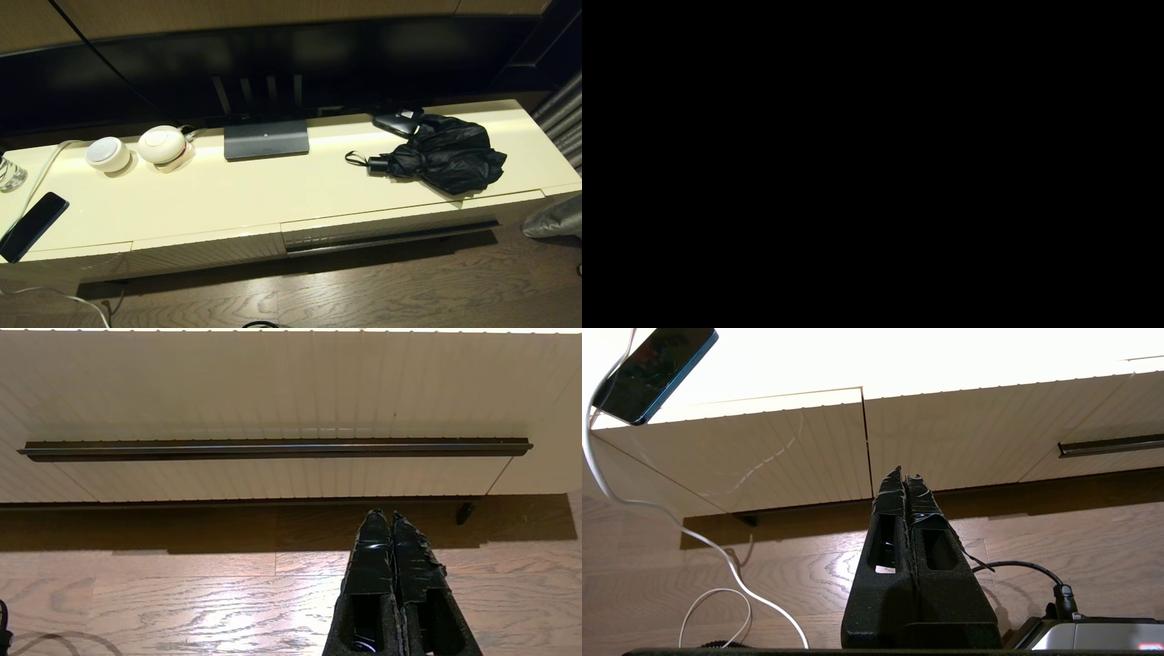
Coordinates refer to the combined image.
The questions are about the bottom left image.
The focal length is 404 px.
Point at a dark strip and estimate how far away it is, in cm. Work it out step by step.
Position in the image: (274, 448)
Endpoints: (18, 452), (533, 446)
Apparent size = sqrt((533 - 18)^2 + (452 - 446)^2) = 515 px
Actual size ≈ 59.2 cm
Distance = focal length * actual size / apparent size = 404 * 59.2 / 515 = 46.4 cm
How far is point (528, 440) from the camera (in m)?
0.483
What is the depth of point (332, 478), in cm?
56.8
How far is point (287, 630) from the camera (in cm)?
66.8
